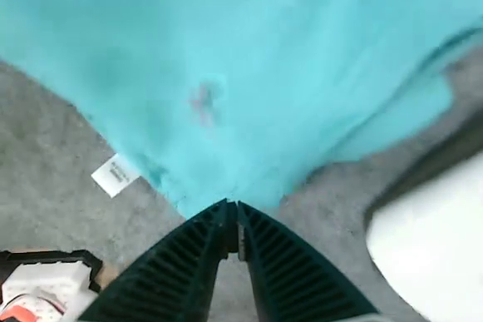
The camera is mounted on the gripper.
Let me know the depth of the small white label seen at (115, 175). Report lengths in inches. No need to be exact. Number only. 8
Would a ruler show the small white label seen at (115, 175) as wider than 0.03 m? nope
